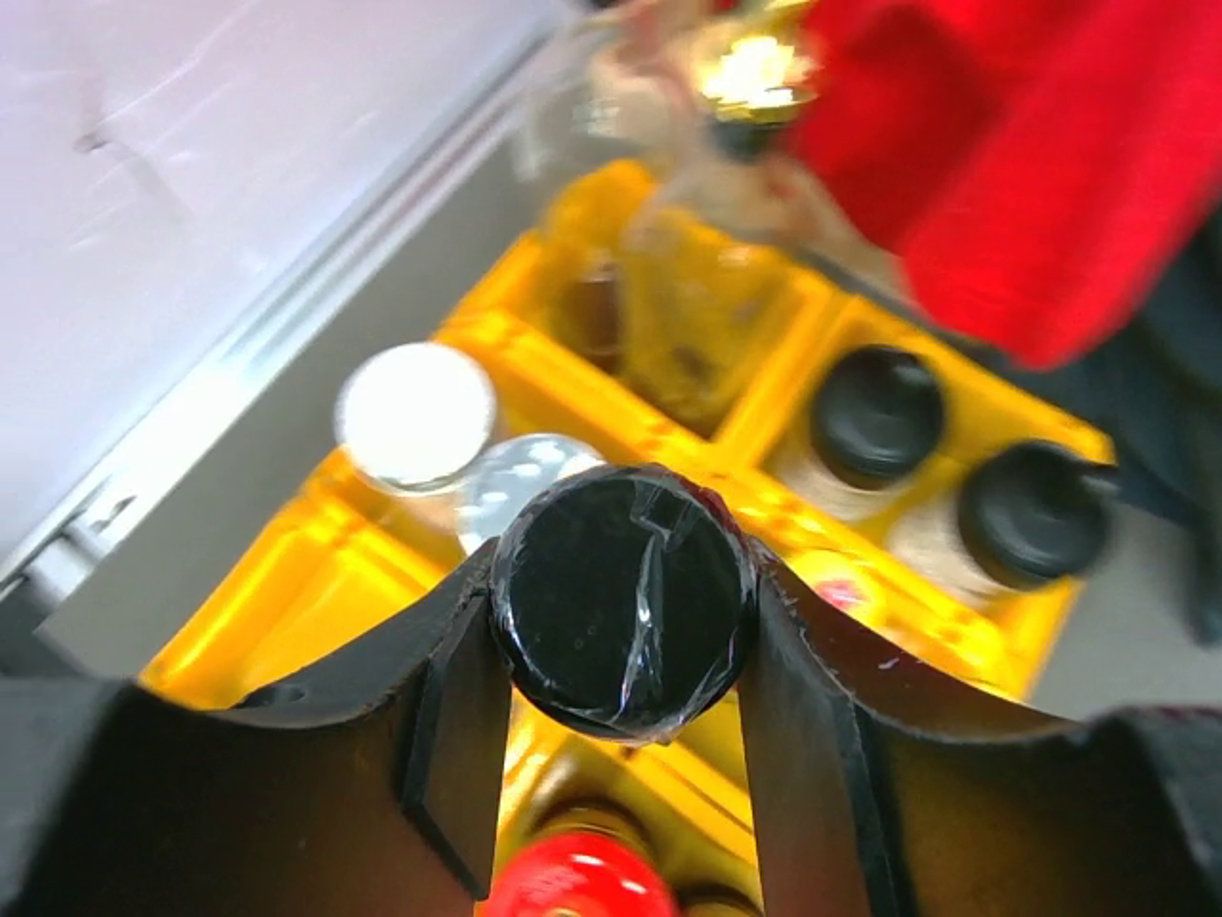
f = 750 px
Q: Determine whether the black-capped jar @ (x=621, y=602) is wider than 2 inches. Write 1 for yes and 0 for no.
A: 0
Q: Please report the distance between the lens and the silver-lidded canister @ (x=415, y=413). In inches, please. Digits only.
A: 10.9
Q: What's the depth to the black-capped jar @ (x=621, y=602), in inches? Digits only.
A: 4.3
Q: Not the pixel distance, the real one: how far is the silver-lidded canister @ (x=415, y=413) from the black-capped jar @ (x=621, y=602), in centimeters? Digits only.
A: 18.7
